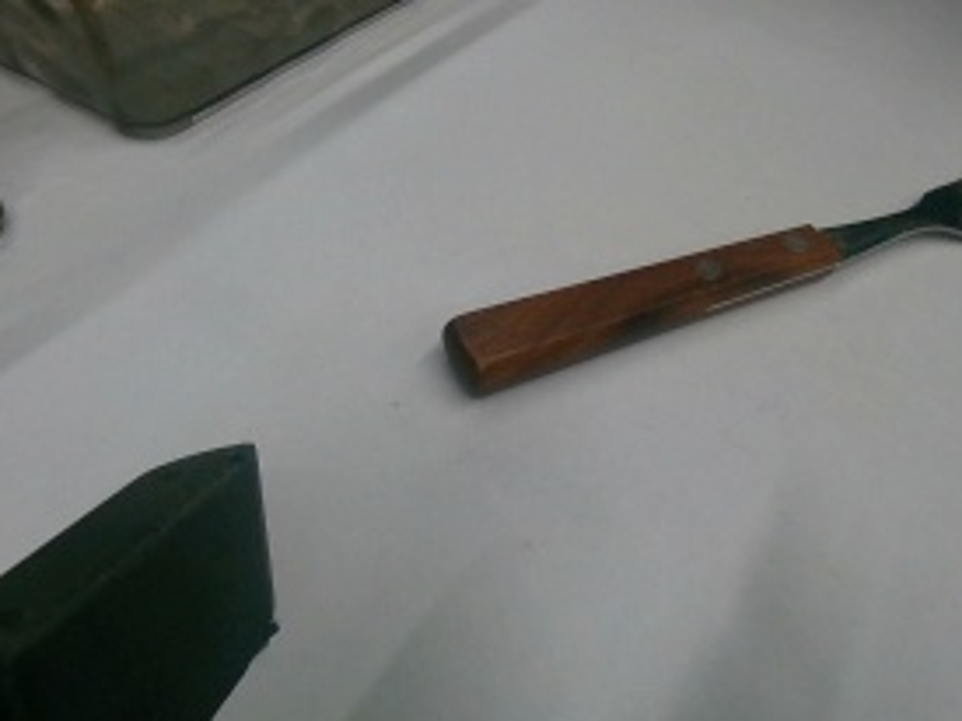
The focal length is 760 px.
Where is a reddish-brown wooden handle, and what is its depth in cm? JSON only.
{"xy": [515, 341], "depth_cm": 15.3}
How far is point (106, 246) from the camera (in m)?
0.167
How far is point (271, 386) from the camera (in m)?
0.150
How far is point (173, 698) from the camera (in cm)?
7.2
